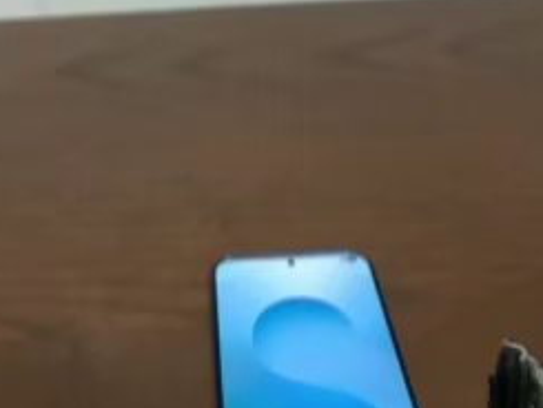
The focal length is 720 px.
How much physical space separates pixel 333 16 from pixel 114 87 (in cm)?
20.3

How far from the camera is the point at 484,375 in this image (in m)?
0.30

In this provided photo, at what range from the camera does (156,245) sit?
1.174ft

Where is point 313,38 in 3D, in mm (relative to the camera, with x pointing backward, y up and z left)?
(-554, 128, -31)

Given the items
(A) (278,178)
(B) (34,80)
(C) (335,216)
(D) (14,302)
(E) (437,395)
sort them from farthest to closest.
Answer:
(B) (34,80), (A) (278,178), (C) (335,216), (D) (14,302), (E) (437,395)

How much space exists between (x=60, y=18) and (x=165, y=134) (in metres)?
0.20

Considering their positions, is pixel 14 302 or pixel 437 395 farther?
pixel 14 302

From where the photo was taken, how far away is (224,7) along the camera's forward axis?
0.60m

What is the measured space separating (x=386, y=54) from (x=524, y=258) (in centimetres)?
22.4

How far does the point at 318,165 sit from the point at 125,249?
126 millimetres

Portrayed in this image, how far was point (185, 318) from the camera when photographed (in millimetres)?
320

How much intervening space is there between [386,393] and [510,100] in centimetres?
27.0

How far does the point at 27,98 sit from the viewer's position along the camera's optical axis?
0.47 meters

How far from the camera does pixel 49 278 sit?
0.34 metres

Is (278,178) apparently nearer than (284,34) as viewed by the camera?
Yes

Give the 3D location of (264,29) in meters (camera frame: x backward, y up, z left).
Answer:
(-0.563, 0.138, 0.006)

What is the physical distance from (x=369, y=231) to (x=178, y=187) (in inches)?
4.14

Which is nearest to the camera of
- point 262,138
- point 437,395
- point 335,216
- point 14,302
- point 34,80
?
point 437,395

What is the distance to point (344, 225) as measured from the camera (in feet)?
1.23

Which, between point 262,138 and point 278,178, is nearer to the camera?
point 278,178

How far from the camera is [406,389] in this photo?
28.9cm

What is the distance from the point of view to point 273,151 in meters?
0.43

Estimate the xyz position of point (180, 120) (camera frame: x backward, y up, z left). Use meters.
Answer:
(-0.451, 0.053, 0.058)
